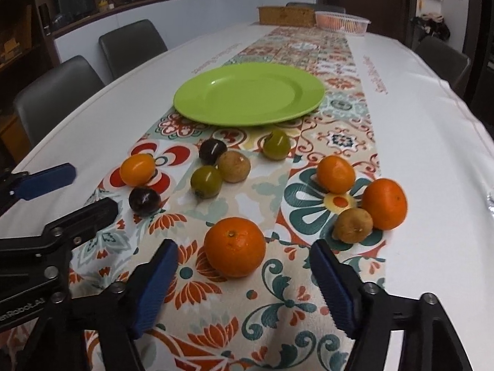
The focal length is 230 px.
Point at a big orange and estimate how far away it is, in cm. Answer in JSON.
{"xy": [234, 246], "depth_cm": 12.9}
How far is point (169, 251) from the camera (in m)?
0.10
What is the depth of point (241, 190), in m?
0.20
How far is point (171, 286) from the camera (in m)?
0.14
